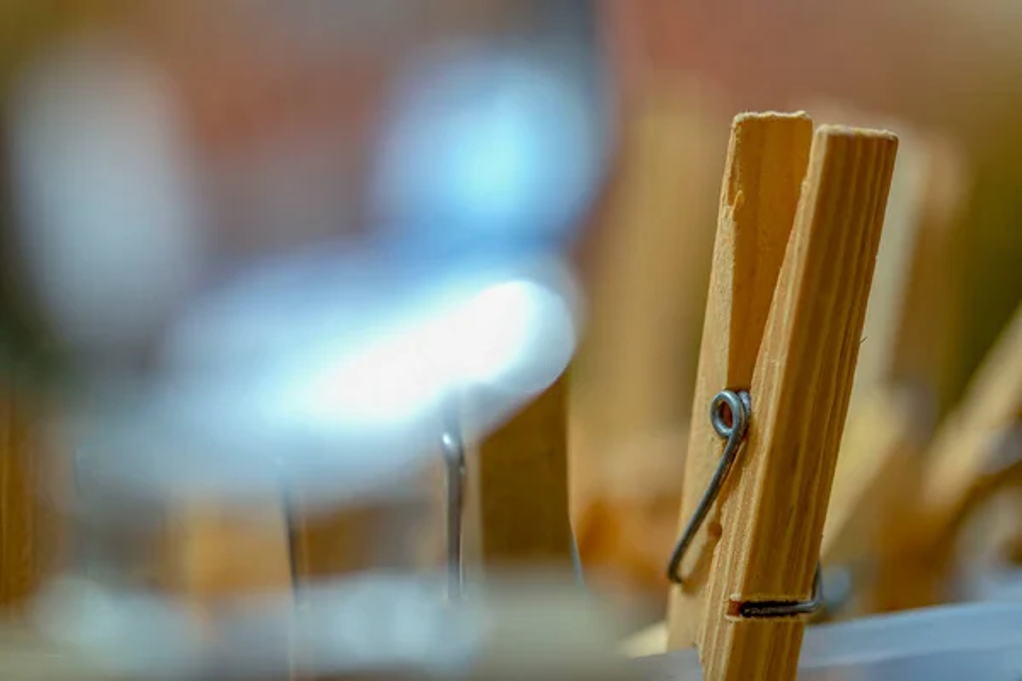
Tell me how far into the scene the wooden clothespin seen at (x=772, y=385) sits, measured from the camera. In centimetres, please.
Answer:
17.3
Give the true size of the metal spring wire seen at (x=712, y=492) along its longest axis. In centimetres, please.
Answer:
2.7
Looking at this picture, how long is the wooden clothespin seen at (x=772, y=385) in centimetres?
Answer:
6.6
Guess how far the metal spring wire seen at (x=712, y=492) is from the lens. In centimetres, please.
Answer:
18.9
